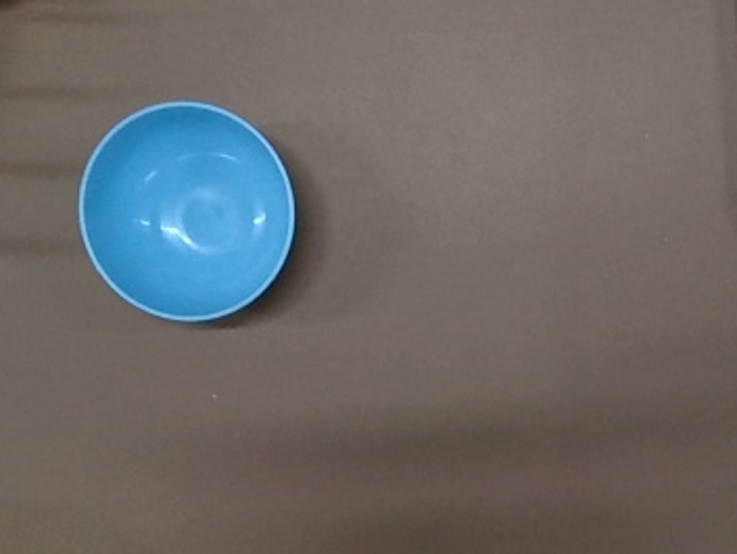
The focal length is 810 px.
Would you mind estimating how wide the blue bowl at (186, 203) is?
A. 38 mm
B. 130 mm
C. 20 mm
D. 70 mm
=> B
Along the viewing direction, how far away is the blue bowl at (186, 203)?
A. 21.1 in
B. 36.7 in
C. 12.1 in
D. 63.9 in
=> A
